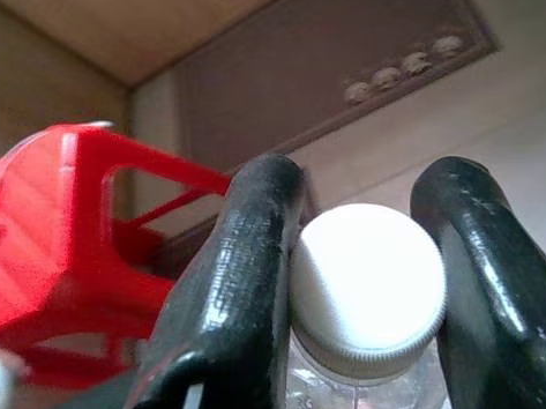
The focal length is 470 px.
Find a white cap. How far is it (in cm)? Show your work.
Pixel: (366, 283)
Opposite edges: (367, 205), (367, 378)
Apparent size = 378 - 205 = 173 px
True size ≈ 2.7 cm
Depth = focal length * true size / apparent size = 470 * 2.7 / 173 = 7.3 cm
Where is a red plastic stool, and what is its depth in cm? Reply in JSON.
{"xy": [51, 272], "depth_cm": 52.5}
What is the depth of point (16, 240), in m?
0.57
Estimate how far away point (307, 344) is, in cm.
7.2
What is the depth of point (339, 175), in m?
0.98
